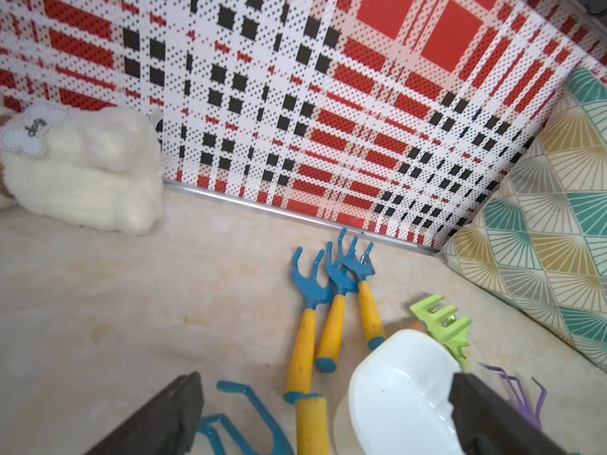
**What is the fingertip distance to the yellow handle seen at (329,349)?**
0.228 m.

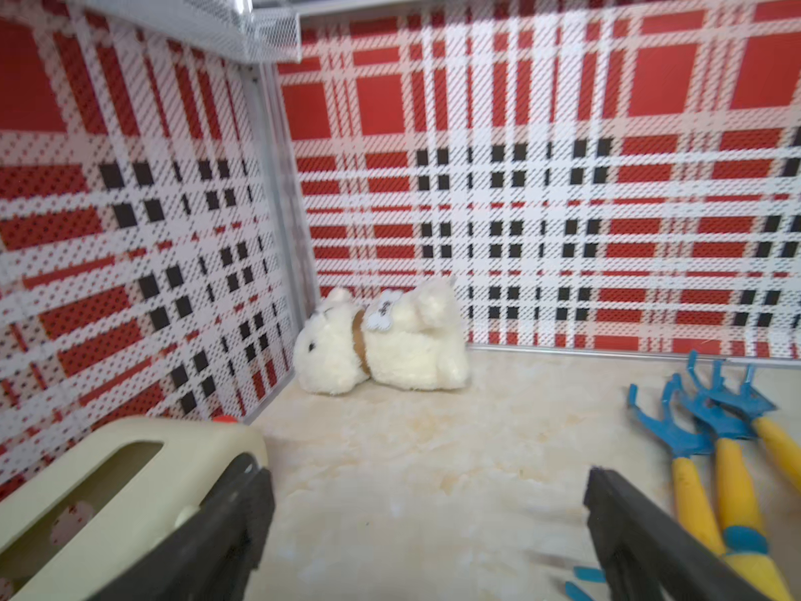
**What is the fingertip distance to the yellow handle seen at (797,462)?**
0.373 m.

